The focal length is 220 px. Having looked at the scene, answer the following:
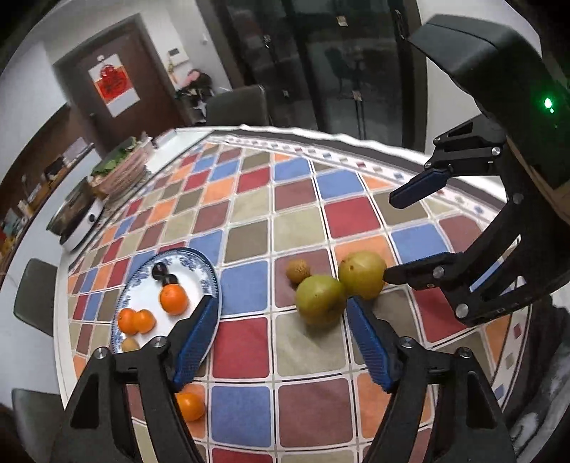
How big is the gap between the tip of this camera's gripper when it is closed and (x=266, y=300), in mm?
119

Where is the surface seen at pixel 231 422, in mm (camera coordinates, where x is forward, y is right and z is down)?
(163, -52, 183)

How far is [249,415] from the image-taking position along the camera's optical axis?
16.5 centimetres

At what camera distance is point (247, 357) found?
0.21 meters

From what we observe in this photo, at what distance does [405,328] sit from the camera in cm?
18.0

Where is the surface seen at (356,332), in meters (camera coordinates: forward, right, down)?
(0.098, 0.037, 0.045)

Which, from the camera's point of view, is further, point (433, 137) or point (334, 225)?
point (433, 137)

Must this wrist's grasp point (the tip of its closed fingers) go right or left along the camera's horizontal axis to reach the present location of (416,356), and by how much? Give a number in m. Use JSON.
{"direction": "right", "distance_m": 0.050}

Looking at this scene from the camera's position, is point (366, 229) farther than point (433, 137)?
No

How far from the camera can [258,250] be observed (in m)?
0.29

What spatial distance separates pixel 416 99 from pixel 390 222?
0.97 m

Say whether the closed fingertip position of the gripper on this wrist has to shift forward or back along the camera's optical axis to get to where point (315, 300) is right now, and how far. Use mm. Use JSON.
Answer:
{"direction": "forward", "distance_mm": 53}

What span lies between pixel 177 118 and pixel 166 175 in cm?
196.5

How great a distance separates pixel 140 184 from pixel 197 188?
35.9 centimetres

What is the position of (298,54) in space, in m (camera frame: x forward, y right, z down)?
(1.052, 0.104, -1.247)

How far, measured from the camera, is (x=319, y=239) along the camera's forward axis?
0.912ft

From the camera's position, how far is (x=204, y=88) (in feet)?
5.25

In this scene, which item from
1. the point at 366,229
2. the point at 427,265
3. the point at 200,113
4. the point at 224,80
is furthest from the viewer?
the point at 200,113

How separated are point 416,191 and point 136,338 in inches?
15.09

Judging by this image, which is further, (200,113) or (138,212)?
(200,113)

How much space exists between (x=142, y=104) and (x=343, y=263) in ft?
8.19

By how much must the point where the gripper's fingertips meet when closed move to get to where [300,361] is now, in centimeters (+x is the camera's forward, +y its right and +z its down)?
(6.1, 1.7, 8.2)

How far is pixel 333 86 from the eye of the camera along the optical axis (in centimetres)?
110.7

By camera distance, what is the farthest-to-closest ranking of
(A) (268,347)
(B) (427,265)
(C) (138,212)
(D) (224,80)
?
1. (D) (224,80)
2. (C) (138,212)
3. (A) (268,347)
4. (B) (427,265)

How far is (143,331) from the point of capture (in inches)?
9.45

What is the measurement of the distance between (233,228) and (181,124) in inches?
93.02

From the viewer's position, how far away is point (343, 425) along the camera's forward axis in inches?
5.50
